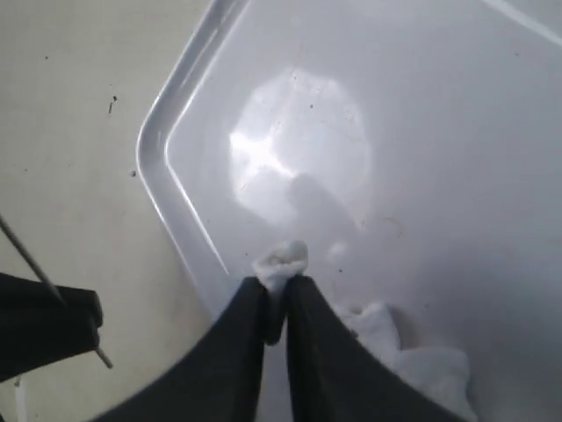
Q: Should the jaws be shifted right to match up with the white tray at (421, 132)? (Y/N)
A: Y
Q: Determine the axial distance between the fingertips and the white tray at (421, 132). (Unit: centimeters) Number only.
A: 5.4
